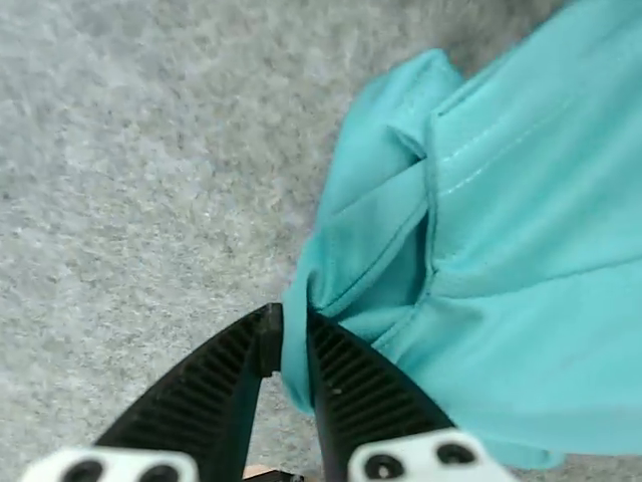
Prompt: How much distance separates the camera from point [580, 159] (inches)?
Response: approximately 5.0 in

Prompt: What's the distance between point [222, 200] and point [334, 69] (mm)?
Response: approximately 53 mm

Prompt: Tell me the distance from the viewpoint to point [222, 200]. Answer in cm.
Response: approximately 14.6 cm

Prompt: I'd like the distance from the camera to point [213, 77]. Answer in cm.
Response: approximately 12.7 cm

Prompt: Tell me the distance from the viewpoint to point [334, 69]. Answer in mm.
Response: approximately 126 mm

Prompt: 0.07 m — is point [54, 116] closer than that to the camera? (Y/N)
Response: N

